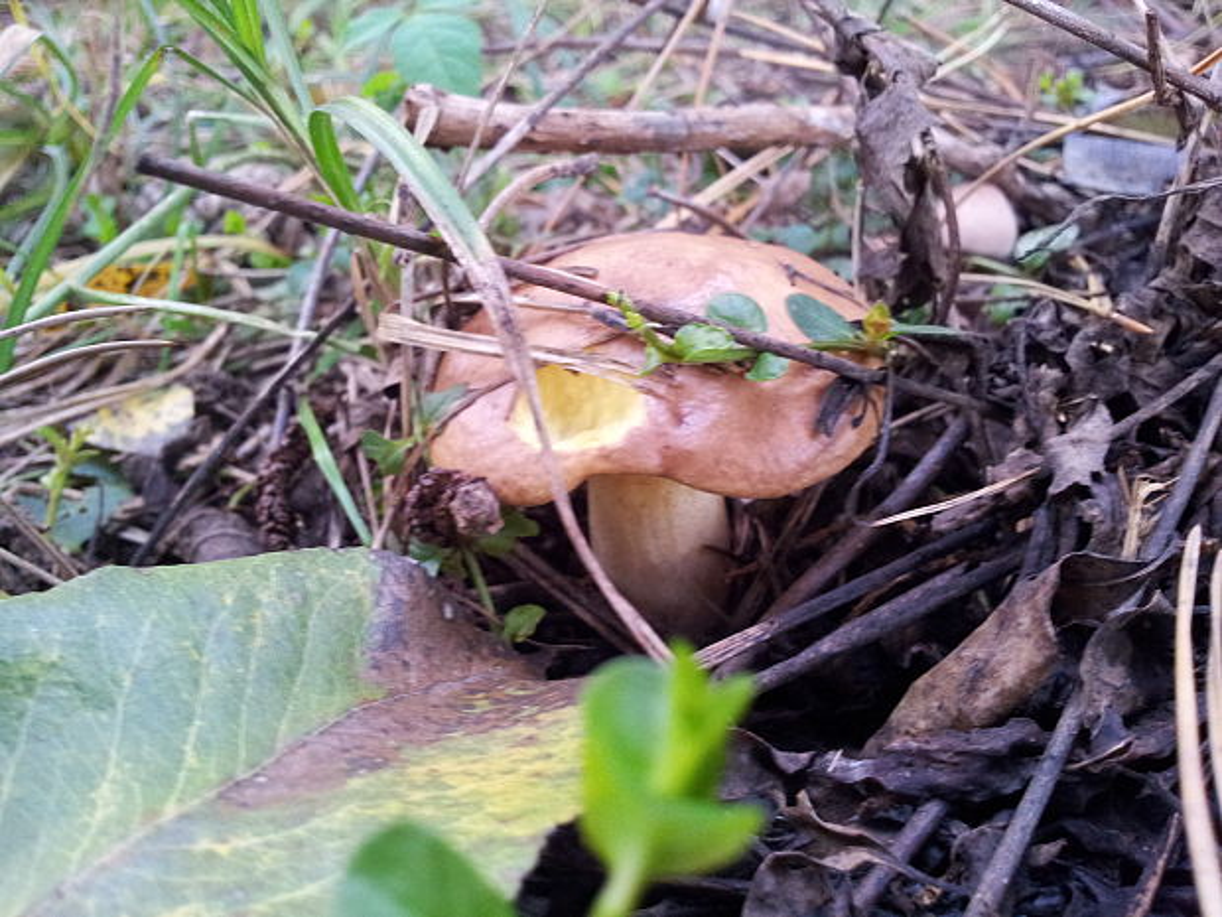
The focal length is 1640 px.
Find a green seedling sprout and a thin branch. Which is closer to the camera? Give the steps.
Green seedling sprout: pixel (64, 464), depth ≈ 32.1 cm
Thin branch: pixel (521, 275), depth ≈ 26.7 cm
Compare the depths: 26.7 < 32.1
Closer: thin branch
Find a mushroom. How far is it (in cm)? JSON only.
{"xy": [661, 419], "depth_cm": 25.6}
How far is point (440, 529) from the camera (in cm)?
27.9
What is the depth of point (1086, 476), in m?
0.26
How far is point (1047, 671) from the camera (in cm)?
23.9
